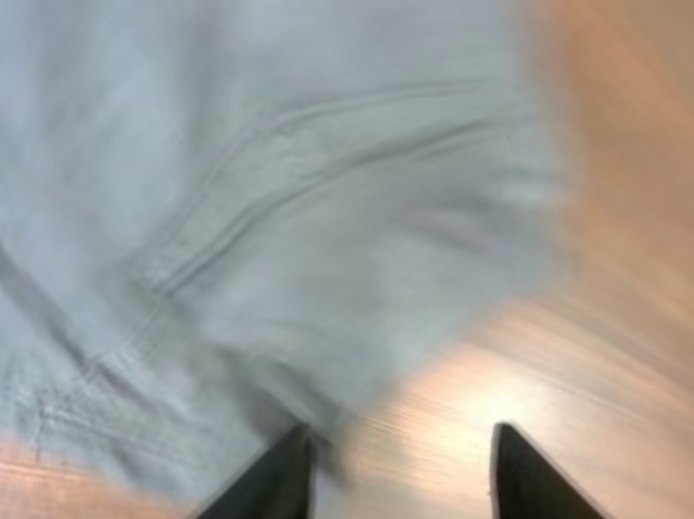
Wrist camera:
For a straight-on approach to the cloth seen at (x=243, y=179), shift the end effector five centimetres left and three centimetres up.
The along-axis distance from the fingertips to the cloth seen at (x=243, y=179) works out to nine centimetres.
